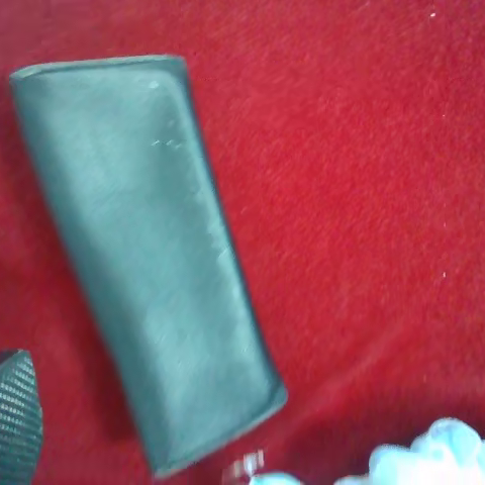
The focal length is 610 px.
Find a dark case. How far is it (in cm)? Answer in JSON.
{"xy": [111, 131], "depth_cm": 25.0}
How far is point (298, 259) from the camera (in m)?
0.30
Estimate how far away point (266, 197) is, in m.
0.30
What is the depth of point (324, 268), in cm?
30.3
